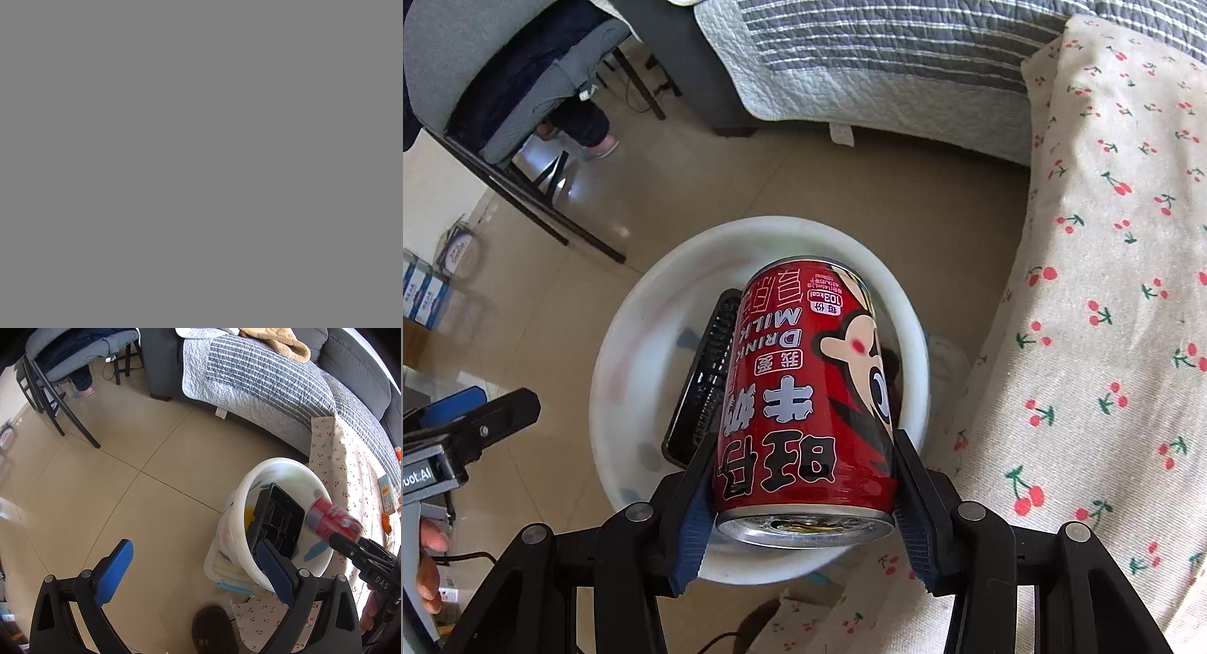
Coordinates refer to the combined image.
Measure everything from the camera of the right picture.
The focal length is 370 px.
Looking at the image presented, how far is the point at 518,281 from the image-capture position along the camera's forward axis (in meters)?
1.033

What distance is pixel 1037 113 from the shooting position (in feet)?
0.837

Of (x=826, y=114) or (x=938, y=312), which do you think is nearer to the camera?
(x=938, y=312)

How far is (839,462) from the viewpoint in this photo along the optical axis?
2.96 inches

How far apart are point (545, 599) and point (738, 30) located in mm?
644

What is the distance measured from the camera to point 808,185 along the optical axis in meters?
0.644

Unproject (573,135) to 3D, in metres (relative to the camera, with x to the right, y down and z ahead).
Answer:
(-0.833, -0.729, 1.003)

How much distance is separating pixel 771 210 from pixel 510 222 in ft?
5.340

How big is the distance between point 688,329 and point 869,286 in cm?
14.4

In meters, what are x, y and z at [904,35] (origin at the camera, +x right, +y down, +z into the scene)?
(0.113, -0.353, 0.319)

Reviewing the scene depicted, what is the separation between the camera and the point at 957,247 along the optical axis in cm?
49.8

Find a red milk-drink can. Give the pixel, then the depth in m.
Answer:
(805,391), 0.083 m

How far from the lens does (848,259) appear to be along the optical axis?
0.585ft

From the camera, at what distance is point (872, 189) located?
589 mm

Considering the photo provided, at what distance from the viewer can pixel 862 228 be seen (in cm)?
56.8

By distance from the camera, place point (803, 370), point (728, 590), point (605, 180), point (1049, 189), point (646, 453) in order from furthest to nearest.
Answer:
point (605, 180) → point (728, 590) → point (646, 453) → point (1049, 189) → point (803, 370)

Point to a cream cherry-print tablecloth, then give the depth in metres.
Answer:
(1106,300), 0.115 metres

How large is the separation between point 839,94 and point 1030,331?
0.509 meters
